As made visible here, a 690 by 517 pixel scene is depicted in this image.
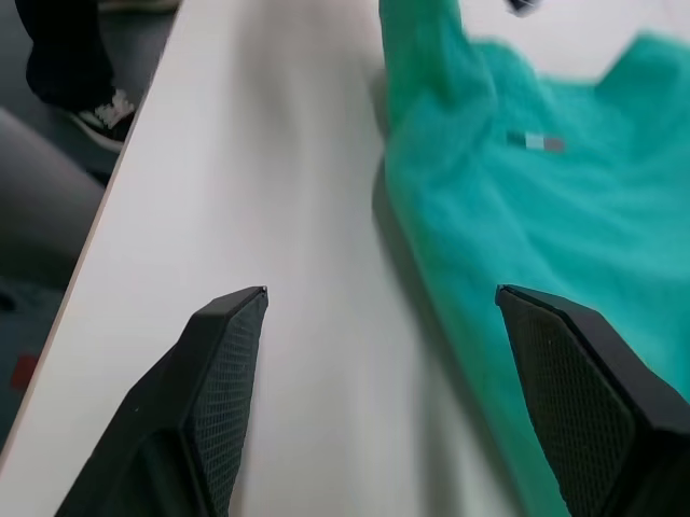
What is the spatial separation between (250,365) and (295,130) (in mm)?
107

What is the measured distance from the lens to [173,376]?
6.5 centimetres

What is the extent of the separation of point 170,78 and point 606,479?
0.186m

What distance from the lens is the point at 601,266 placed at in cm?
17.2

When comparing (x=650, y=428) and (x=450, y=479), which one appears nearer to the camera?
(x=650, y=428)

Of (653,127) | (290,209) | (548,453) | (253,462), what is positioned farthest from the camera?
(653,127)

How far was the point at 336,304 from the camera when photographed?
14.4 cm

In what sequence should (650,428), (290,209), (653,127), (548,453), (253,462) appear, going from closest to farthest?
(650,428)
(548,453)
(253,462)
(290,209)
(653,127)

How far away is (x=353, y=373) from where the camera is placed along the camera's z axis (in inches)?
5.29

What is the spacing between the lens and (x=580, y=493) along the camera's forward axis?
68 mm

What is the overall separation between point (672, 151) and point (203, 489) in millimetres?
272

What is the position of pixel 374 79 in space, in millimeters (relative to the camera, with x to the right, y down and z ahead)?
(16, -87, 203)

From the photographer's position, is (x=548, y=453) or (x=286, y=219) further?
(x=286, y=219)

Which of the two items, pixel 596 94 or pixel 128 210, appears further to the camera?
pixel 596 94

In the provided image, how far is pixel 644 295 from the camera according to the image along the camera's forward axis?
0.172 meters

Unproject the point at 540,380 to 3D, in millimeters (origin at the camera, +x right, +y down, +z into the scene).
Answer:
(39, 24, 83)

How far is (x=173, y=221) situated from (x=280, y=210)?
3.7cm

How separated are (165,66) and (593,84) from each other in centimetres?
23.5

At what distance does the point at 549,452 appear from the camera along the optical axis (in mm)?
77

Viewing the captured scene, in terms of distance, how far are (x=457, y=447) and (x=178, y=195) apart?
125mm

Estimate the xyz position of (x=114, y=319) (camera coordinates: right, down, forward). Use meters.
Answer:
(-0.066, 0.018, 0.123)

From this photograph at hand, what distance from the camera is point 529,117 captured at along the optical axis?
205 millimetres

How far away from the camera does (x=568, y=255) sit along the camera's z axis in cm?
16.9
